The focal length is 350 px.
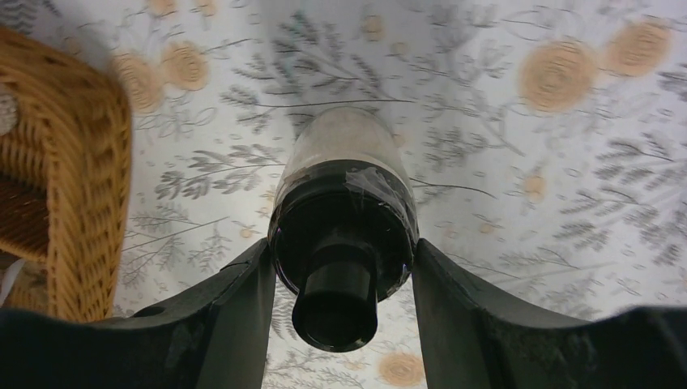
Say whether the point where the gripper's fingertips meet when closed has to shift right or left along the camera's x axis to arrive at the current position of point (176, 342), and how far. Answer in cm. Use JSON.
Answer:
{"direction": "left", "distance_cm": 2.7}

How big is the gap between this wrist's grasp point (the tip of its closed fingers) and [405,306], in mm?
160

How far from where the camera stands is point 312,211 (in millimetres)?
117

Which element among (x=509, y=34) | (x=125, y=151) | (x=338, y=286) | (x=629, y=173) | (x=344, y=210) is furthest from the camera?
(x=125, y=151)

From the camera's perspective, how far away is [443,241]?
25.4 centimetres

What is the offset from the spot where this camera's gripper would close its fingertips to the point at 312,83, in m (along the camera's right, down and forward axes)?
(-0.020, -0.089, 0.066)

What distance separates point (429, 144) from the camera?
0.732ft

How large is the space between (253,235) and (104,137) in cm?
11.7

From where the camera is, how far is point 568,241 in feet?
0.790

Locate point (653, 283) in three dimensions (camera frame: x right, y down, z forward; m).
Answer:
(0.218, 0.060, 0.247)

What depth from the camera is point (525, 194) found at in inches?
9.04

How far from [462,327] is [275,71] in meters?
0.188

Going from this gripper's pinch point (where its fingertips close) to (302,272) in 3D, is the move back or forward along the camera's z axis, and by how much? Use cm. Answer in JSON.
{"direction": "back", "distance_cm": 2.5}

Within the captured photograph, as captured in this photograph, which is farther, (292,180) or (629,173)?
(629,173)

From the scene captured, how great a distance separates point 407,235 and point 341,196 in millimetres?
27

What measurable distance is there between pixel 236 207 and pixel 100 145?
0.094m

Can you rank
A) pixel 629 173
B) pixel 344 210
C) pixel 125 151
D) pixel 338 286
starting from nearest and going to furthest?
pixel 338 286 → pixel 344 210 → pixel 629 173 → pixel 125 151

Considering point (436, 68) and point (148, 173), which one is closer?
point (436, 68)

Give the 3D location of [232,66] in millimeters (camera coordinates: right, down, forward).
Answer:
(-71, -82, 217)

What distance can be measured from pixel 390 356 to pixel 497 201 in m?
0.172

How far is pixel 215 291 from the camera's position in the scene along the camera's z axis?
0.283 feet

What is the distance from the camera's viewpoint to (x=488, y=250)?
0.252 meters

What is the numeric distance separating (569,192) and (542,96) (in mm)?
68

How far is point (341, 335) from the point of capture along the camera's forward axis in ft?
0.330

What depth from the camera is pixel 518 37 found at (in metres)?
0.190

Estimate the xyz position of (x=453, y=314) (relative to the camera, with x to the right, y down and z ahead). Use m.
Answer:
(0.025, 0.028, 0.083)
